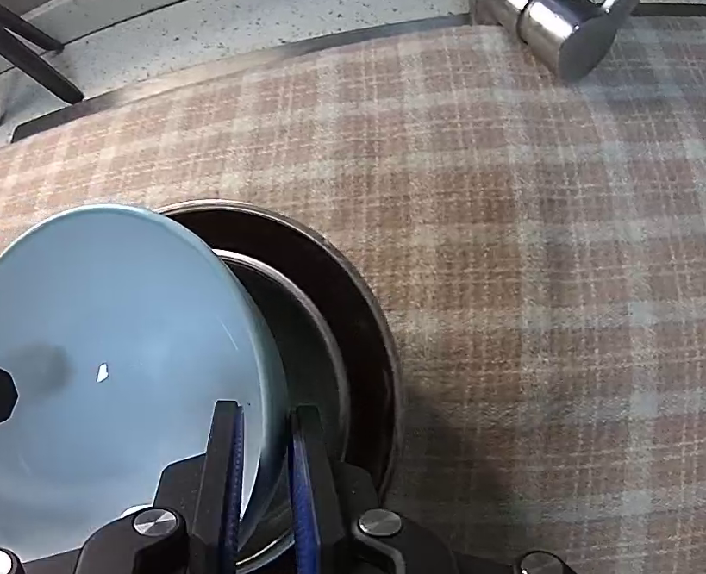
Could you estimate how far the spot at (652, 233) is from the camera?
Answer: 214mm
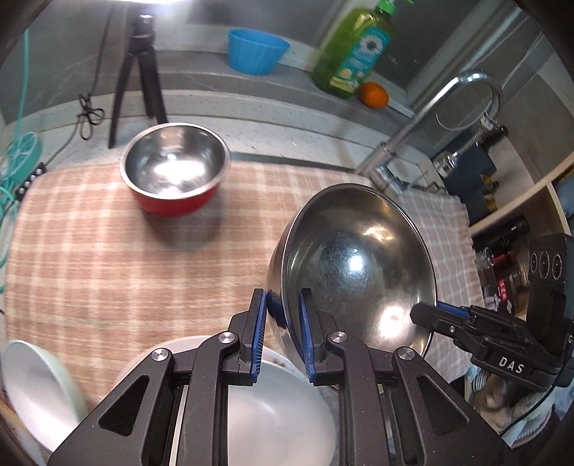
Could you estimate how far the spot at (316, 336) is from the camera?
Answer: 81mm
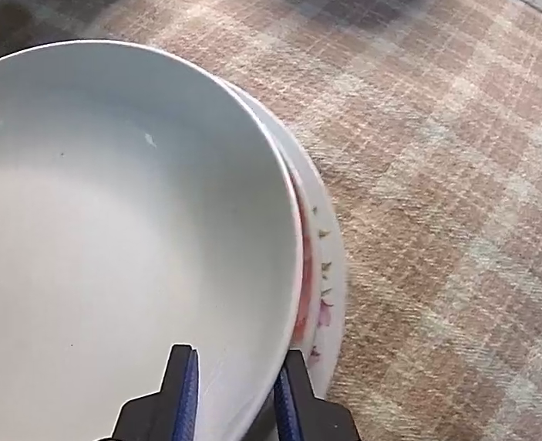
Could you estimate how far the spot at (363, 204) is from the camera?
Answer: 197mm
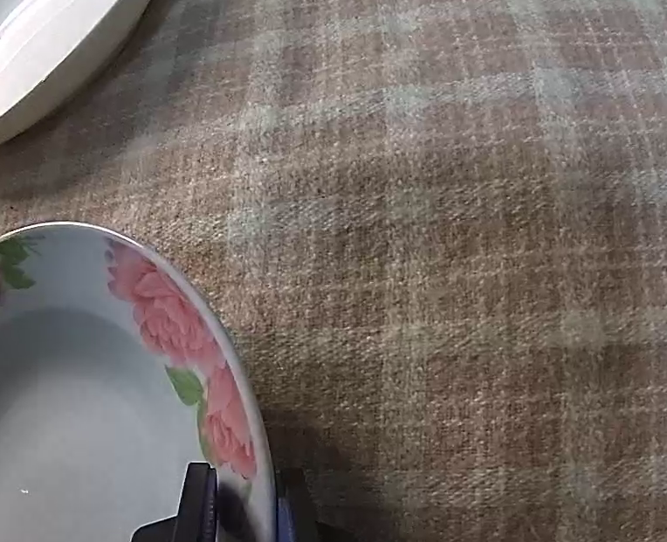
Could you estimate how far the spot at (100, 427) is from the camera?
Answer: 146mm
